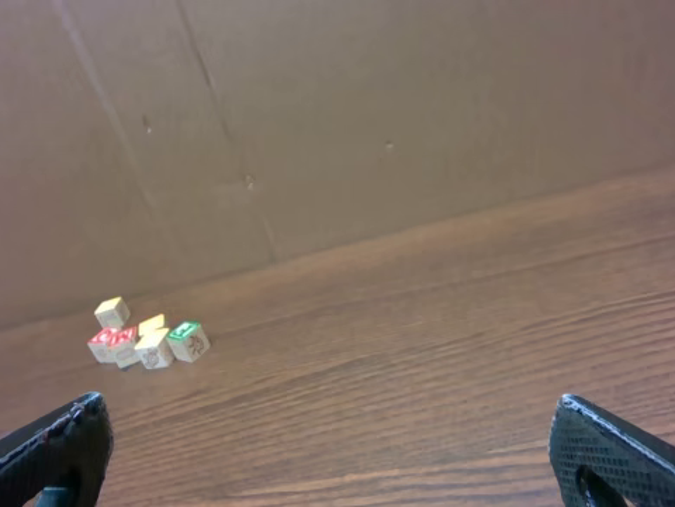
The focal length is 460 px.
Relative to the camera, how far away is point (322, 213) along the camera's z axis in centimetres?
63.3

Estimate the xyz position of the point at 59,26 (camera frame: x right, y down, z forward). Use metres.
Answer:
(-0.336, -0.275, 0.538)

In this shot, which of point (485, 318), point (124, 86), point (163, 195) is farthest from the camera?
point (163, 195)

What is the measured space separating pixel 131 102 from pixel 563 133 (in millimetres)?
548

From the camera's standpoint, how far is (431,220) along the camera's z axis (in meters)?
0.632

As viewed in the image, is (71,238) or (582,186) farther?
(71,238)

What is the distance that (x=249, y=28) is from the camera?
53.5 centimetres

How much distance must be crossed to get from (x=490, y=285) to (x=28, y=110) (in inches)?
24.02

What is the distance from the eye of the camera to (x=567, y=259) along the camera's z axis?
46.0cm

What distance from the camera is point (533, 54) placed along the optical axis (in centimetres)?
53.8

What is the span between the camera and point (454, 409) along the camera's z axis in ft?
1.084

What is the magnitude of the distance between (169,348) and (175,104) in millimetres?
305

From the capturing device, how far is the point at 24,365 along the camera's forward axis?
59.3 centimetres

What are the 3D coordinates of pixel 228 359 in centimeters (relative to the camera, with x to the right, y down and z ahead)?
(-11.3, 11.0, 47.0)

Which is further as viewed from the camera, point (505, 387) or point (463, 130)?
point (463, 130)

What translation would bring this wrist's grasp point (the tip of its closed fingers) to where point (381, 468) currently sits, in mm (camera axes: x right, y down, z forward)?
(32, 108, 209)

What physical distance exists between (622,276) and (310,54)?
1.344 ft

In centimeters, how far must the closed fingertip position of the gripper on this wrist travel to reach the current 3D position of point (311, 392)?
31.0

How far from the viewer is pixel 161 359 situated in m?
0.489

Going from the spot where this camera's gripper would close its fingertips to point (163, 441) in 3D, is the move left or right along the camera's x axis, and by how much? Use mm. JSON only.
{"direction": "left", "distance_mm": 147}

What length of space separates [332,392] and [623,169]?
1.590 ft

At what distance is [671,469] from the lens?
0.212 feet

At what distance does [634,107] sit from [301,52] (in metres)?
0.412

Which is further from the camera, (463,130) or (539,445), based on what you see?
(463,130)

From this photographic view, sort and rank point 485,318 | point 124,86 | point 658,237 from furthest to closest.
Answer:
1. point 124,86
2. point 658,237
3. point 485,318

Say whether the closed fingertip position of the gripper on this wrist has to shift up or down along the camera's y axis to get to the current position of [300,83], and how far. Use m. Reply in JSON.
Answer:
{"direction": "up", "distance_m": 0.243}

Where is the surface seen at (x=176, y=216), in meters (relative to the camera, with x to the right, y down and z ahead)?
(-0.228, -0.053, 0.641)
